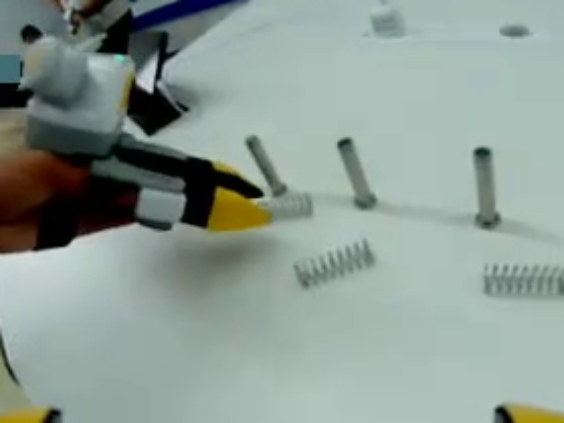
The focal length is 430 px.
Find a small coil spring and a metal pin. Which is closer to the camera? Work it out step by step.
Small coil spring: pixel (356, 258), depth: about 27.8 cm
Metal pin: pixel (364, 199), depth: about 30.8 cm
Compare the depths: 27.8 < 30.8
Closer: small coil spring
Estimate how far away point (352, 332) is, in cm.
24.2
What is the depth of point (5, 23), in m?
3.428
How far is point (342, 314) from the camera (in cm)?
25.4
